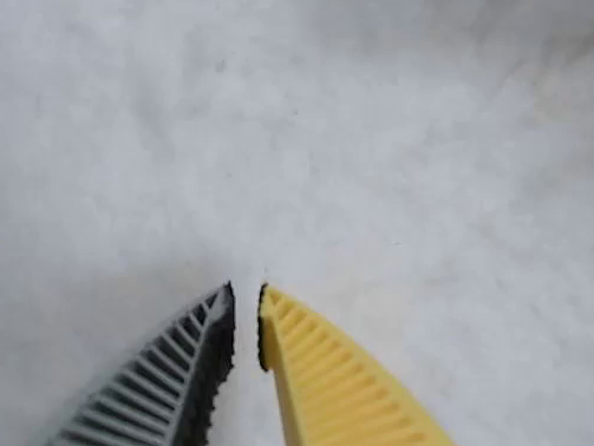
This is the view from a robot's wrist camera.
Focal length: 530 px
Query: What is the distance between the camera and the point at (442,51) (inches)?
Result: Somewhere near 7.6 in.
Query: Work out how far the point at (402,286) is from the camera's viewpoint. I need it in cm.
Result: Maybe 18.5 cm.
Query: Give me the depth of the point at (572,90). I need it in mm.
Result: Around 195 mm.
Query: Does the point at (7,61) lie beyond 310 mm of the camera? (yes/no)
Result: No
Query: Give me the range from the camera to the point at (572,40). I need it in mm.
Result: Roughly 195 mm.
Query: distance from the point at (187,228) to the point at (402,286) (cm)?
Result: Approximately 7.7 cm.
